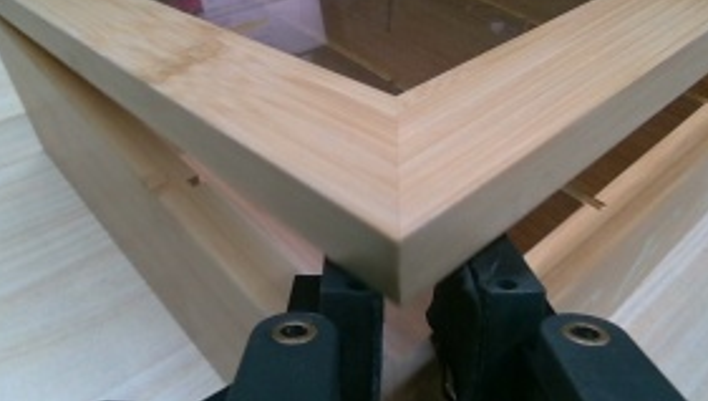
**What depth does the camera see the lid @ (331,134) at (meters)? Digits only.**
0.086

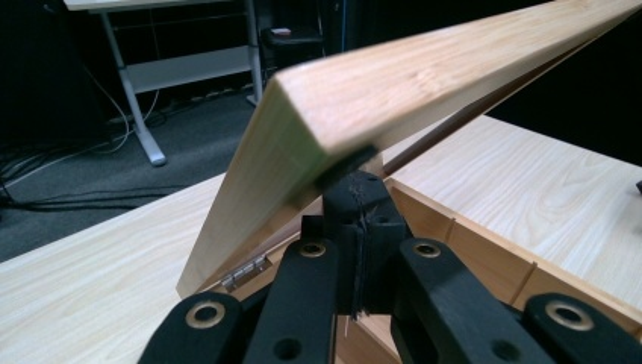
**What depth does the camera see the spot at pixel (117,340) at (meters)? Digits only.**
0.280

